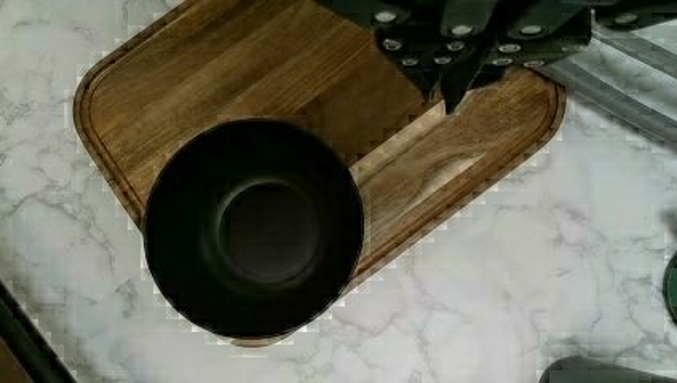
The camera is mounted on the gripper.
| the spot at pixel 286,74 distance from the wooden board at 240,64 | 45 mm |
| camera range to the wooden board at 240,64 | 467 mm |
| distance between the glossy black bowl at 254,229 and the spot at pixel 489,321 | 224 mm |
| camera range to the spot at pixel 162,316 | 448 mm |
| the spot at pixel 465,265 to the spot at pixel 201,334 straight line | 245 mm |
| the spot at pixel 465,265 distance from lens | 446 mm |
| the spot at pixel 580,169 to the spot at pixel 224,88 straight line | 339 mm |
